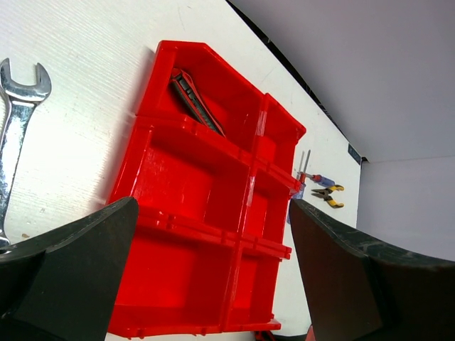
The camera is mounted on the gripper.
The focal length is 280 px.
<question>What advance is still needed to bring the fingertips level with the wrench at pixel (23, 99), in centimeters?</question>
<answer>16.3 cm</answer>
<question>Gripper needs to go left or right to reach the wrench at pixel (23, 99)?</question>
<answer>Left</answer>
